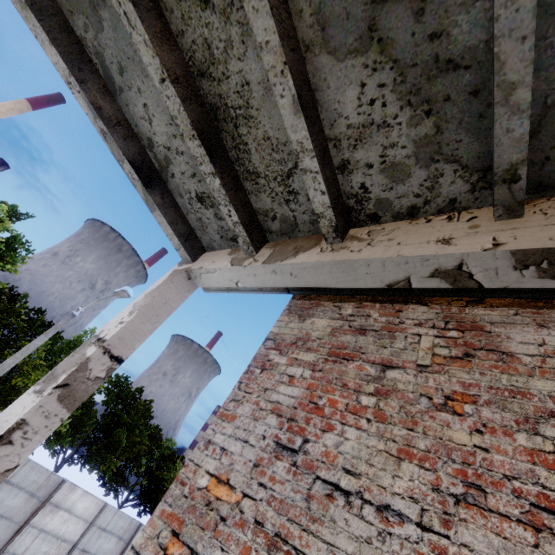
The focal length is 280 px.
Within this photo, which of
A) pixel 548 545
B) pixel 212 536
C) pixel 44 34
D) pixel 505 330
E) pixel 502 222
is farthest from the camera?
pixel 44 34

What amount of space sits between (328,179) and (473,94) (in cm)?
107

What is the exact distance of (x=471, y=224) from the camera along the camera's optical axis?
6.68 feet

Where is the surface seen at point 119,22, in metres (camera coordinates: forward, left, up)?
(2.42, 1.38, 2.22)

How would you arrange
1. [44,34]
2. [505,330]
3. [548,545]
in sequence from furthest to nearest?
[44,34] > [505,330] > [548,545]

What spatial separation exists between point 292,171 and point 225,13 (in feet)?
4.04

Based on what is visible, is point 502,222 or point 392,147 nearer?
point 502,222

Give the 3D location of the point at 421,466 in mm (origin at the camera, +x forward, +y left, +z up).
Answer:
(1620, -843, -1106)

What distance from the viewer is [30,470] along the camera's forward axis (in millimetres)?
12266

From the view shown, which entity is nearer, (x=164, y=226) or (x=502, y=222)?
(x=502, y=222)

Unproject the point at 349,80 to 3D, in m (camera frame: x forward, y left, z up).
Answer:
(2.02, -0.53, 1.44)

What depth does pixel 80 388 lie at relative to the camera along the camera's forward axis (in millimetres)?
2609

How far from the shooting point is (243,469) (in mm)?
2006

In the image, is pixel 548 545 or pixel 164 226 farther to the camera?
pixel 164 226

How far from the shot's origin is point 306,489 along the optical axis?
69.0 inches

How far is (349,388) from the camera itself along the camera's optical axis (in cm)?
220

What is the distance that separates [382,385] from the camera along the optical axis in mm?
2111

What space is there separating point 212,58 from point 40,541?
20.0 m

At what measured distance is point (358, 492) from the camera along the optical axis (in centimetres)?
164

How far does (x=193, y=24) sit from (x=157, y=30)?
0.29 meters

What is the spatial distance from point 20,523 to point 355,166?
19.1 metres

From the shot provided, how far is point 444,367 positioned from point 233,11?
3.04 meters

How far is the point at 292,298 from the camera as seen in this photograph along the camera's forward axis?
11.4ft
